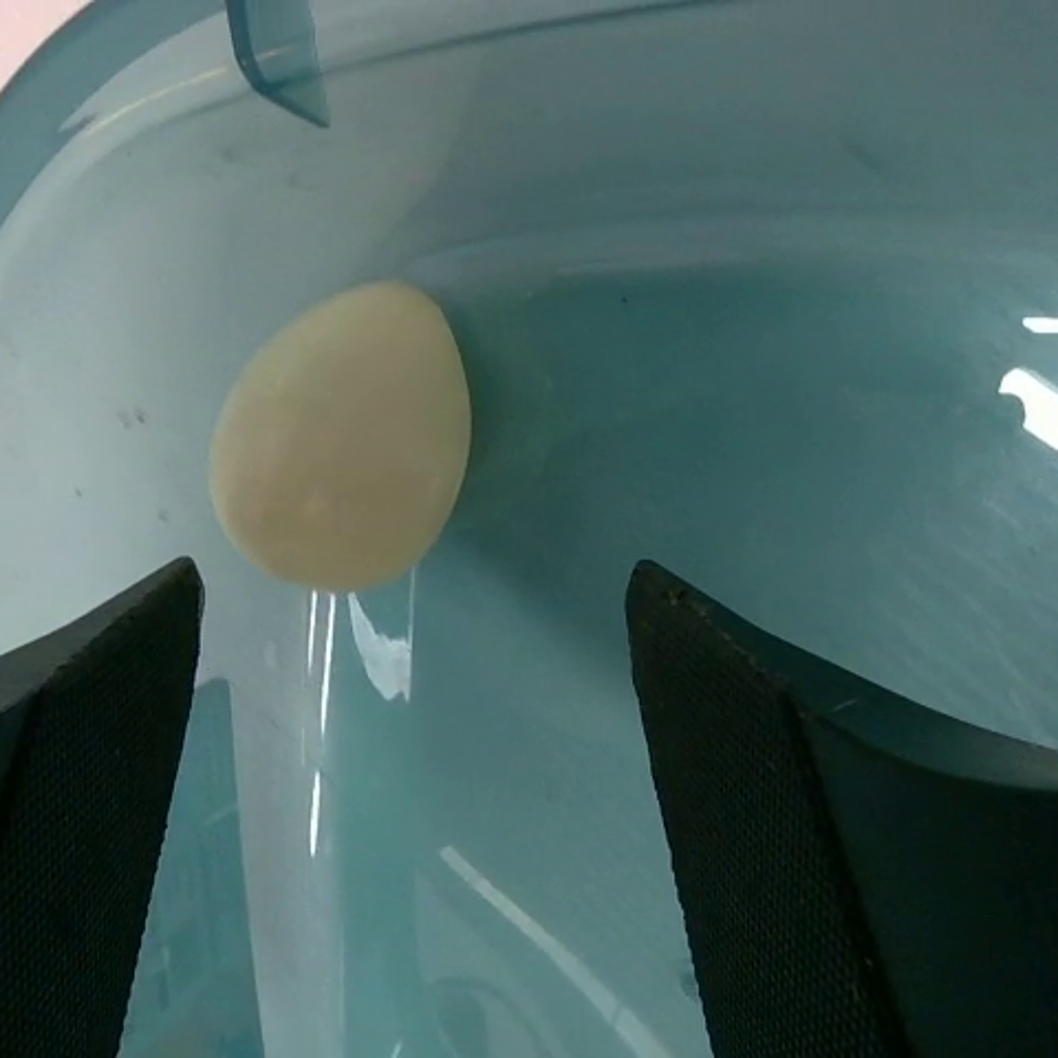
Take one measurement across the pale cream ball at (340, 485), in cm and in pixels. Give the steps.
Actual size ≈ 6.1 cm
Endpoints: (340, 294), (340, 591)
Size in pixels = 591 − 294 = 297 px
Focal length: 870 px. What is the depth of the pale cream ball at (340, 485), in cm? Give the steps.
Depth = focal length × actual size / size in pixels = 870 × 6.1 / 297 = 17.9 cm
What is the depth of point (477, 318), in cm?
17.7
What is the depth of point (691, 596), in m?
0.125
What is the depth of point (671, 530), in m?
0.171
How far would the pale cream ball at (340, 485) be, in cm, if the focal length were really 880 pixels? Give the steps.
Depth = focal length × actual size / size in pixels = 880 × 6.1 / 297 = 18.1 cm
